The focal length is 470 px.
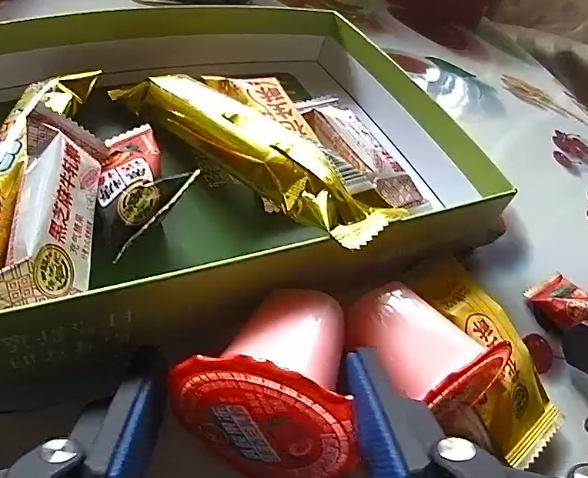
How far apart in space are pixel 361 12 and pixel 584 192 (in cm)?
22.3

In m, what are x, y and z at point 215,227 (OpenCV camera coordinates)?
(-0.028, -0.004, 0.167)

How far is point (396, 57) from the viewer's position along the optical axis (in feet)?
1.044

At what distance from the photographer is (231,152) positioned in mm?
157

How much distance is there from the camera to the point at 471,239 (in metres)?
0.189

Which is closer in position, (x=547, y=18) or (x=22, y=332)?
(x=22, y=332)

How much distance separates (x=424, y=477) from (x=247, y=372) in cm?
4.1

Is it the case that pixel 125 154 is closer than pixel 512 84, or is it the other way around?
pixel 125 154

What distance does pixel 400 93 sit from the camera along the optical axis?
22.2cm

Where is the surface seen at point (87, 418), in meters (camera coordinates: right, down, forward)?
(-0.041, 0.036, 0.084)

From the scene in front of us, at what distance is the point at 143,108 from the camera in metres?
0.186

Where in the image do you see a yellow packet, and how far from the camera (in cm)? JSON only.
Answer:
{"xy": [522, 392], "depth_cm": 14.3}

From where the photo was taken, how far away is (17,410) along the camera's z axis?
0.352 ft

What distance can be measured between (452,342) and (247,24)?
0.613 ft

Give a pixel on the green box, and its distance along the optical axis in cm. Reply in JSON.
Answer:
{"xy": [132, 331], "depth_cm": 11.6}

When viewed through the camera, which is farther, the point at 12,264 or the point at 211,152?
the point at 211,152

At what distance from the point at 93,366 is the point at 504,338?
132mm

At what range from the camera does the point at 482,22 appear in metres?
0.480

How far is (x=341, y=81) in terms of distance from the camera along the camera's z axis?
0.844 feet
